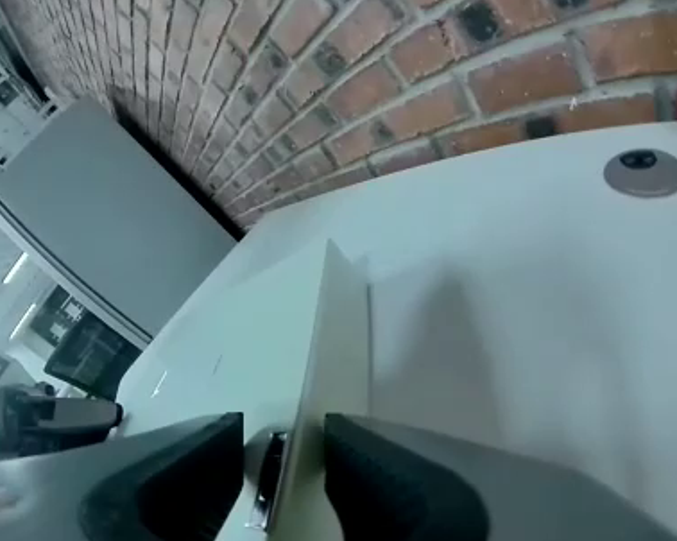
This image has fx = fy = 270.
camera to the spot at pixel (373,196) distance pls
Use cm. About 37 centimeters.
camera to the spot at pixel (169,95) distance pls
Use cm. About 54 centimeters.
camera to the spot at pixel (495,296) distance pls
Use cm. About 16 centimeters.
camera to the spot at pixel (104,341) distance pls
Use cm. About 123 centimeters.
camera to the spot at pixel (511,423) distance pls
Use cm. About 11 centimeters.
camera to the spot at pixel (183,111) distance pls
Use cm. About 57 centimeters.
